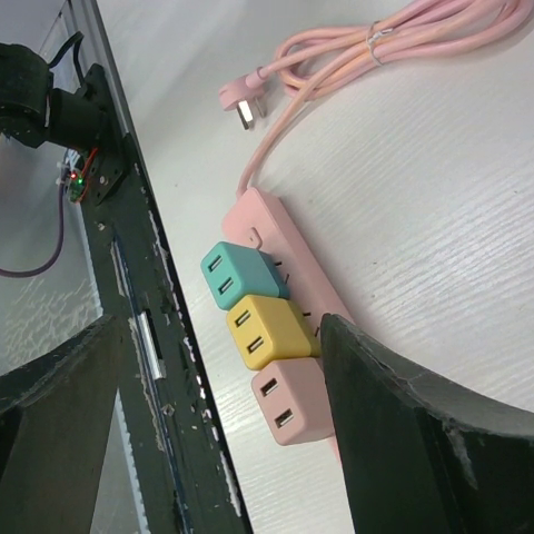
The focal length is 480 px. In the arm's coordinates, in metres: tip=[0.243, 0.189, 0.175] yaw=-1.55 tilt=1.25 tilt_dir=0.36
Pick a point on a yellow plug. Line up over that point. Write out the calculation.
Yellow plug: pixel (267, 325)
Going straight down, the gripper lands at: (436, 346)
Gap right in the image ~ -0.063 m
Gap up in the image ~ 0.011 m
Image right, in the arm's axes = (cos(yaw), sin(yaw)) = (cos(-1.55), sin(-1.55)) = (0.021, -1.000)
Image up, in the arm's axes = (-sin(yaw), cos(yaw)) = (1.000, 0.021)
Move = gap right * image right + gap up * image up = -0.063 * (0.021, -1.000) + 0.011 * (1.000, 0.021) = (0.010, 0.063) m
Goal = tip + move = (0.243, 0.189) + (0.010, 0.063) = (0.253, 0.252) m
Length of the move = sqrt(0.010**2 + 0.063**2) = 0.064 m
Lined up before the move (within 0.02 m)? 0.064 >= 0.02, so no
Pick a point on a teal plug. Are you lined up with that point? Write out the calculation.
Teal plug: pixel (241, 273)
Going straight down, the gripper lands at: (436, 346)
Gap right in the image ~ -0.083 m
Gap up in the image ~ 0.044 m
Image right, in the arm's axes = (cos(yaw), sin(yaw)) = (cos(-1.55), sin(-1.55)) = (0.021, -1.000)
Image up, in the arm's axes = (-sin(yaw), cos(yaw)) = (1.000, 0.021)
Move = gap right * image right + gap up * image up = -0.083 * (0.021, -1.000) + 0.044 * (1.000, 0.021) = (0.042, 0.084) m
Goal = tip + move = (0.243, 0.189) + (0.042, 0.084) = (0.285, 0.273) m
Length of the move = sqrt(0.042**2 + 0.084**2) = 0.094 m
Lined up (within 0.02 m)? 0.094 >= 0.02, so no
